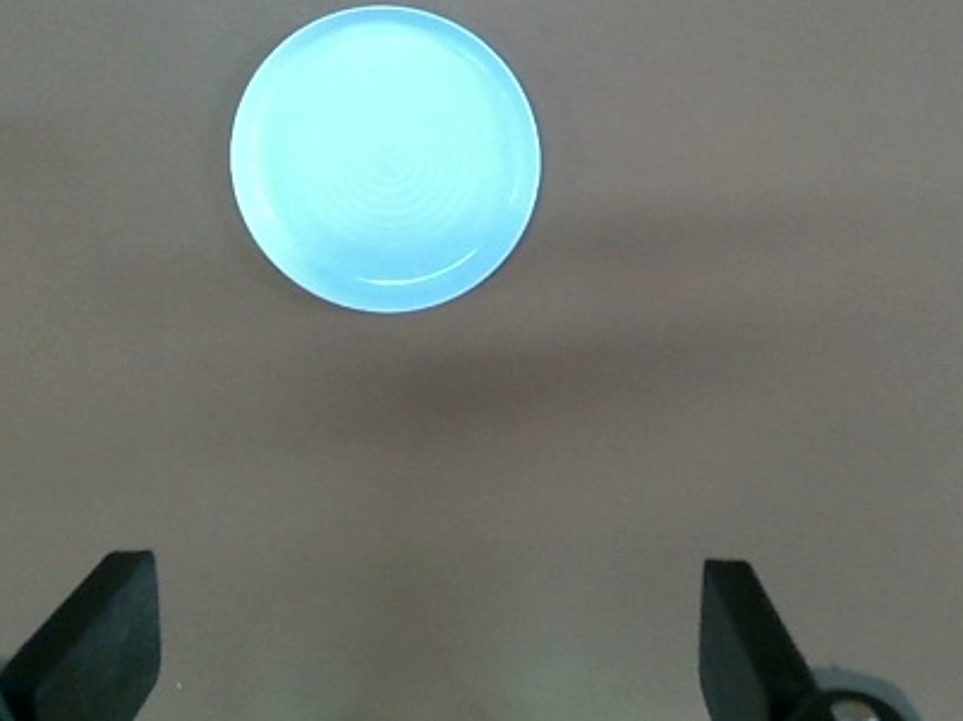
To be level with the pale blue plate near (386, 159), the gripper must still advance 41.5 cm.
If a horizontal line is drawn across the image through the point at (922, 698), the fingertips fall above it.
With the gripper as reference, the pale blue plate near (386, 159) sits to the left.
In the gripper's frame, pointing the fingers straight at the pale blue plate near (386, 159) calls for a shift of 5.4 cm left and 6.4 cm up.
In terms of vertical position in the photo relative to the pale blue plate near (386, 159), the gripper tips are further down.
